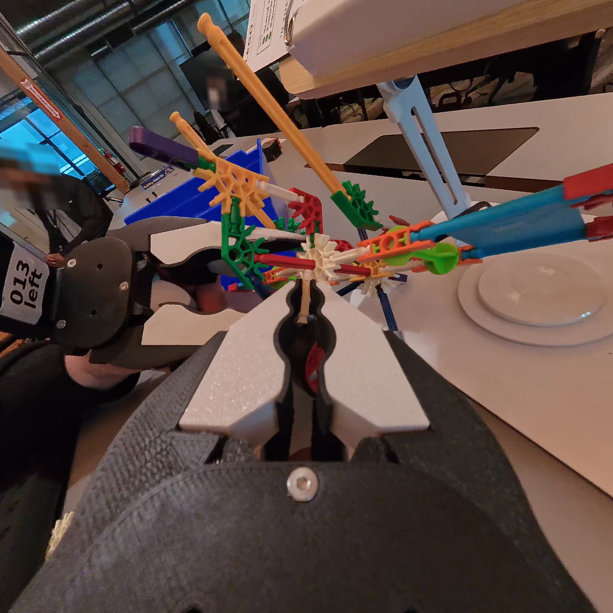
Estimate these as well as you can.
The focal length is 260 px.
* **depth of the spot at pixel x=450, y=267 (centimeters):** 11.3
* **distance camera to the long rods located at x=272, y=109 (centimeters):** 10.8
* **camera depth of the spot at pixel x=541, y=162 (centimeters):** 25.2
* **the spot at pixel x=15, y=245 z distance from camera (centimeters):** 13.4
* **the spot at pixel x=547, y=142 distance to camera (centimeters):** 26.8
